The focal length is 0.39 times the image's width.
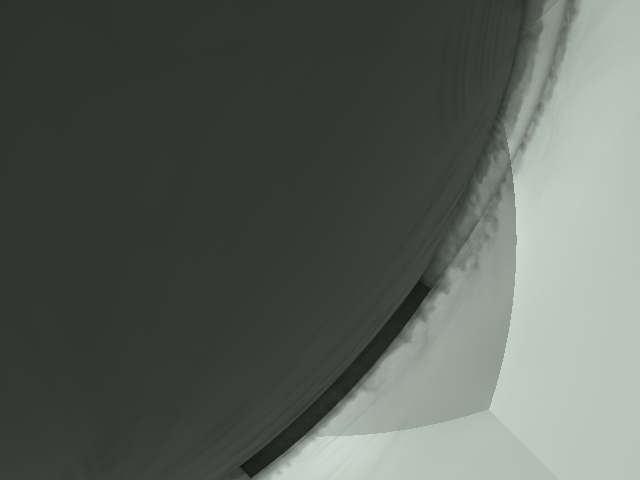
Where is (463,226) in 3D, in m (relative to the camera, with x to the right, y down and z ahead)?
(0.945, -0.089, 1.461)

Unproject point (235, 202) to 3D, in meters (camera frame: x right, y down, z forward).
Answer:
(-0.039, -0.017, 0.110)

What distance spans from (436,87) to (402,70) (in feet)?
0.292

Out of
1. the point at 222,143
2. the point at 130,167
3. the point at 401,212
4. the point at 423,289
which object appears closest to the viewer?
the point at 130,167

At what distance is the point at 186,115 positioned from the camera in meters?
0.069

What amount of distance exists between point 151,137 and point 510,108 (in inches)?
48.47

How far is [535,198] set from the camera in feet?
0.813

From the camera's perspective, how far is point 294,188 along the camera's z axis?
0.451 feet

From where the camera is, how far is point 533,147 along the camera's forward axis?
0.434 metres

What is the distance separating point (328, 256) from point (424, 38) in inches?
8.19

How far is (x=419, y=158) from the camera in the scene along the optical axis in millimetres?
276

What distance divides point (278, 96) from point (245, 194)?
4.7cm

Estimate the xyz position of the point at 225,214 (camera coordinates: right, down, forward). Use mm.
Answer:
(-44, -12, 110)

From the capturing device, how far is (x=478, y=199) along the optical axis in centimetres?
123.1

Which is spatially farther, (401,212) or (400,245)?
(400,245)

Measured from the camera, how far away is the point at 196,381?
0.171 m

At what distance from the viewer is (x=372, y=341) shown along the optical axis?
2.114 m

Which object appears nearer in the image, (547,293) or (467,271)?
(547,293)

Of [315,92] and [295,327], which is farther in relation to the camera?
[295,327]

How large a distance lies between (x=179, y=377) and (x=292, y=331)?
0.483 feet

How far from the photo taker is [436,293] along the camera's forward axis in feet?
3.816

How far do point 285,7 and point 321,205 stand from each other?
12.4 centimetres

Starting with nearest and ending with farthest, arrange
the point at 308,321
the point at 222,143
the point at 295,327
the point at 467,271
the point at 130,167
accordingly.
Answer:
the point at 130,167
the point at 222,143
the point at 295,327
the point at 308,321
the point at 467,271
